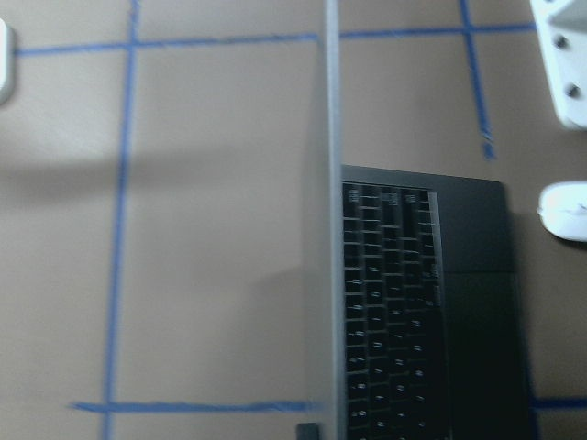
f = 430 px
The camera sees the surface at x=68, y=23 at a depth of 52.3 centimeters.
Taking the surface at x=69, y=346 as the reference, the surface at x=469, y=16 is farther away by 6.6 centimeters.
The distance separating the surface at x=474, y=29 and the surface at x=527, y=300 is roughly 30.6 centimeters.
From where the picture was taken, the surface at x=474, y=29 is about 48.7 centimeters away.
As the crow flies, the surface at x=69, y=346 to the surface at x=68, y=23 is 38.6 centimeters.
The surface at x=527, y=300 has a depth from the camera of 40.9 centimeters.
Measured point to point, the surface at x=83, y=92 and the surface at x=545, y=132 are 51.7 centimeters apart.
